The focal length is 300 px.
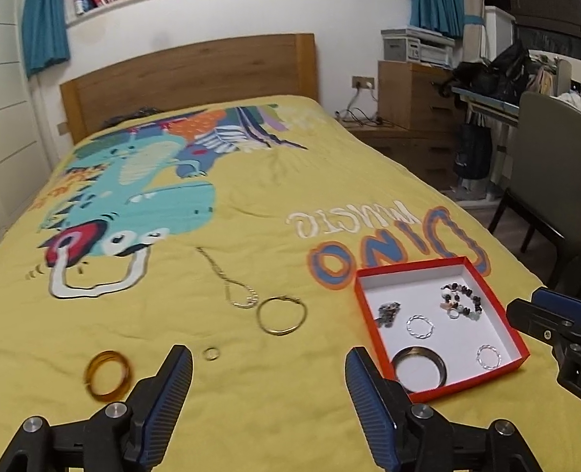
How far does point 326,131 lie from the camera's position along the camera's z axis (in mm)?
1252

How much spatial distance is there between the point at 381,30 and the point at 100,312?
2.134m

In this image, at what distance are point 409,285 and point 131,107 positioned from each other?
5.783 feet

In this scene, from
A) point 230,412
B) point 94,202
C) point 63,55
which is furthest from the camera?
point 63,55

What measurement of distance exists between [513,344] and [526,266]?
1282 mm

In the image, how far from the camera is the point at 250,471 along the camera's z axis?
0.226 meters

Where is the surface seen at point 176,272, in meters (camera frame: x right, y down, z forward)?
(-0.194, 0.059, 0.484)

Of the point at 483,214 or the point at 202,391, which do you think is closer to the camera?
the point at 202,391

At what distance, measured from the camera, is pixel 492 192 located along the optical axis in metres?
1.686

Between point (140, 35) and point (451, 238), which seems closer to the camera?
point (451, 238)

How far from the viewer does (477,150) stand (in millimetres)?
1493

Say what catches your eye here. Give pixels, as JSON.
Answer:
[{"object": "large dark metal bangle", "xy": [421, 368]}, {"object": "beaded bracelet", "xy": [465, 302]}]

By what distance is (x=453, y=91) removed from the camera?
1327 mm

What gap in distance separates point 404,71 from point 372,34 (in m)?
0.395

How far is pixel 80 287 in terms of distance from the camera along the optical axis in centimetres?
45.9

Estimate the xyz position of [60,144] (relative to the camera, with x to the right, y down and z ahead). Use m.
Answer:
(-1.503, -0.674, 1.513)

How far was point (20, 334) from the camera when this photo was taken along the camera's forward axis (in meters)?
0.357

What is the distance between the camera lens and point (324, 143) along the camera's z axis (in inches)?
43.94
